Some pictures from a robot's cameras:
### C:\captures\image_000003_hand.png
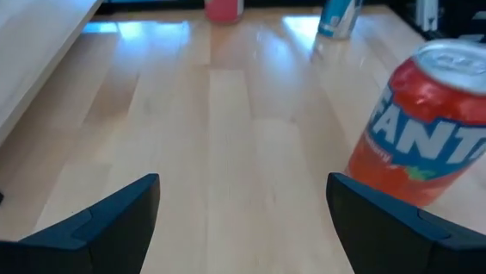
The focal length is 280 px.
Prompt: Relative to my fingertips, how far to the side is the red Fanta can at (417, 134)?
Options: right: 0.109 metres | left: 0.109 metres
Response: right: 0.109 metres

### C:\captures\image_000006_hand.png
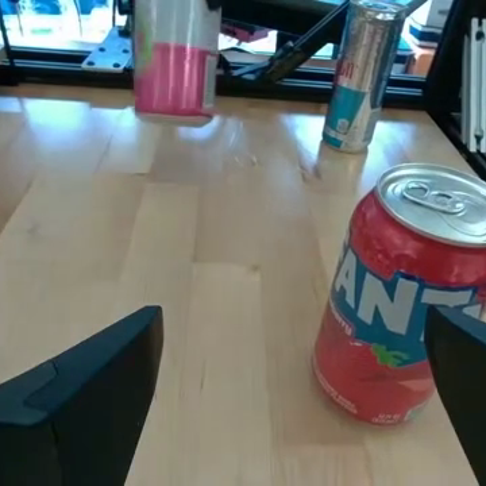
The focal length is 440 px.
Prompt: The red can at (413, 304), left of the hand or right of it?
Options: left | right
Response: right

